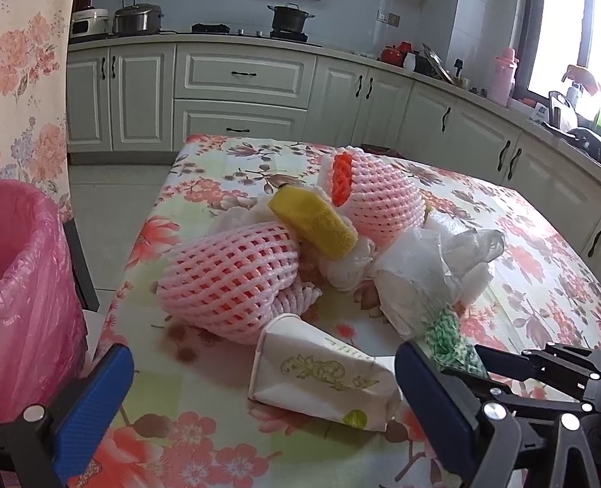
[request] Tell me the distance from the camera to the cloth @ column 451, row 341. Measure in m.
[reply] 0.208
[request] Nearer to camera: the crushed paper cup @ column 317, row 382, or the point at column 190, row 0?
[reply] crushed paper cup @ column 317, row 382
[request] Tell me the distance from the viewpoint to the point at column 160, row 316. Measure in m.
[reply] 0.213
